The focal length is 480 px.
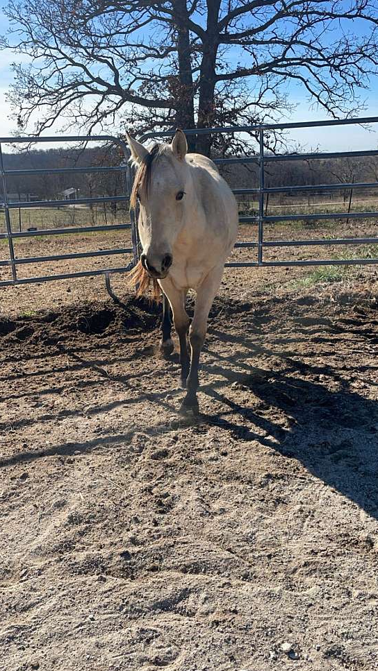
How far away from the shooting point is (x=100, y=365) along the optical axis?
4.59 metres

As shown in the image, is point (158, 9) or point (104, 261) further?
point (158, 9)

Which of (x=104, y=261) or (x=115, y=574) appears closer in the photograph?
(x=115, y=574)

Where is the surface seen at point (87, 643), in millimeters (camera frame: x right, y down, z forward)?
(-370, 1130, 1744)

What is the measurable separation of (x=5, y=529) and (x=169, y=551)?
0.86 metres

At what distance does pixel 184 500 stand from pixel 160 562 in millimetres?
449

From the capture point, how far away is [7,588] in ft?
6.64

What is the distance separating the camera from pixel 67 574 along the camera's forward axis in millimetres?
2083

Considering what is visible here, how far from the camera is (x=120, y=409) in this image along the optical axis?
366 cm

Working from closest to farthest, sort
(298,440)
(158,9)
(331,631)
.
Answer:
(331,631) → (298,440) → (158,9)

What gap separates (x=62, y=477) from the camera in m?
2.80

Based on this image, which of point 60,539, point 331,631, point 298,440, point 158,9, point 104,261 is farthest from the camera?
point 158,9

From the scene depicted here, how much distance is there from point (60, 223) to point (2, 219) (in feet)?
13.4

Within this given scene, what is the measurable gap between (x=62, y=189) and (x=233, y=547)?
47.6ft

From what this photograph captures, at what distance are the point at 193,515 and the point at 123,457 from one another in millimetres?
705

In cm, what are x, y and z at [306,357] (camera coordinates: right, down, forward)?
(112, 21, 460)

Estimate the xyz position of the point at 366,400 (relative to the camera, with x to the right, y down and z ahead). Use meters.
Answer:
(1.36, 0.49, 3.67)

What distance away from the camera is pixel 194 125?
12033 mm

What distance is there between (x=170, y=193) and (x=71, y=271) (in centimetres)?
579

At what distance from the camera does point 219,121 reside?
11.5m

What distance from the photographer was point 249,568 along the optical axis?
6.86 ft

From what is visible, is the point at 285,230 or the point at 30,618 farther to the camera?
the point at 285,230

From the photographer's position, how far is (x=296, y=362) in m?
4.47
